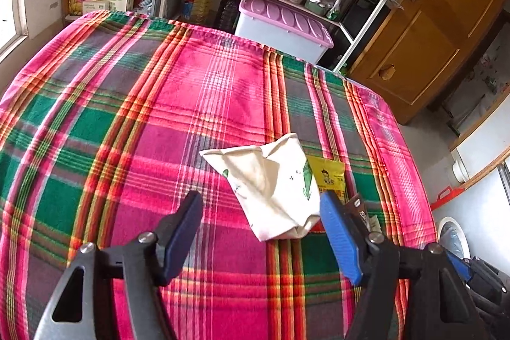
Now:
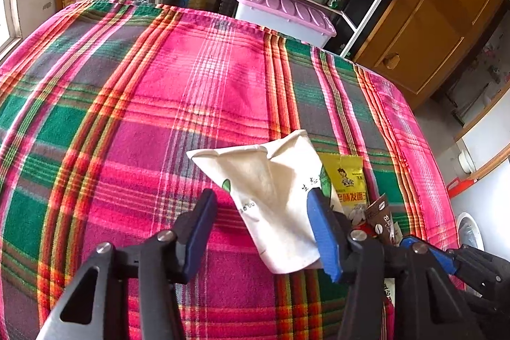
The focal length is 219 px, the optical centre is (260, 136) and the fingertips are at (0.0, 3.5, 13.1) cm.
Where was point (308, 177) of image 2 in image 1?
[295, 170]
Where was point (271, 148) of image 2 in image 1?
[266, 148]
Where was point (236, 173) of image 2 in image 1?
[236, 167]
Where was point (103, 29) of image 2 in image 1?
[122, 41]
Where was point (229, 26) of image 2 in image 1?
[233, 43]
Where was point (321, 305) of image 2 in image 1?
[304, 277]
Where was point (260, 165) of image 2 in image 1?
[255, 161]
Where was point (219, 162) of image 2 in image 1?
[223, 159]
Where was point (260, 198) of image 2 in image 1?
[254, 186]
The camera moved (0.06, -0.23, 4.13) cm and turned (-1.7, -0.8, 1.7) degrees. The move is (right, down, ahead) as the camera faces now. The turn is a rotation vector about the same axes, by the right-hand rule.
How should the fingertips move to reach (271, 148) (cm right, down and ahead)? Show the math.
Same point in image 1: (266, 148)
Lens distortion: small
With the camera's turn undone = (266, 148) rotated by (1.7, 0.8, -1.7) degrees = (269, 141)
Disparity in y = 141 - 148 = -7 px, too small to triangulate
Depth by eye ≈ 13.8 cm
Right of the camera = (x - centre x) × depth / focal length = (271 - 260) × 13.8 / 219 = 0.7 cm
Down from the camera = (y - centre y) × depth / focal length = (148 - 136) × 13.8 / 219 = 0.8 cm
Offset = (right, down, depth) - fingertips = (0.7, 0.8, 13.8) - (0.0, 3.5, 13.1) = (0.7, -2.7, 0.7) cm
Is that point where the fingertips would close? no
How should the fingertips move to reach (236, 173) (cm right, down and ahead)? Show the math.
Same point in image 1: (236, 167)
Lens distortion: small
With the camera's turn undone = (236, 167) rotated by (1.7, 0.8, -1.7) degrees = (240, 161)
Disparity in y = 161 - 173 = -12 px
Pixels from centre = 161 - 136 = 25 px
Depth = (focal length × move down - pixels from centre × move ahead) / disparity = (219 × (-0.23) - 25 × 4.13) / (-12) = (-50.37 - 103.25) / (-12) = -153.62 / (-12) = 12.8 cm
Right of the camera = (x - centre x) × depth / focal length = (236 - 260) × 12.8 / 219 = -1.4 cm
Down from the camera = (y - centre y) × depth / focal length = (173 - 136) × 12.8 / 219 = 2.2 cm
Offset = (right, down, depth) - fingertips = (-1.4, 2.2, 12.8) - (0.0, 3.5, 13.1) = (-1.4, -1.3, -0.3) cm
Is that point where the fingertips would close? maybe
